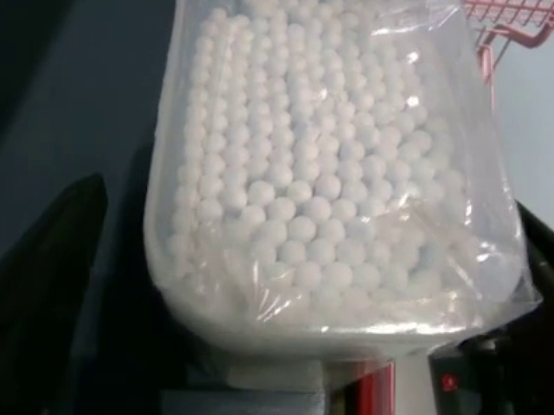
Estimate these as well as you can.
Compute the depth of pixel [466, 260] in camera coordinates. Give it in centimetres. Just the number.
8.0
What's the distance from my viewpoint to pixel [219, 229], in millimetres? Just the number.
78
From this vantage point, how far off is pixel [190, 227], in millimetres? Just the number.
78
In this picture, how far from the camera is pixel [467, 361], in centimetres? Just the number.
78.8
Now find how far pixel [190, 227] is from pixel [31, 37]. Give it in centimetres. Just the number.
16.5
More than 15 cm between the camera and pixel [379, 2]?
No
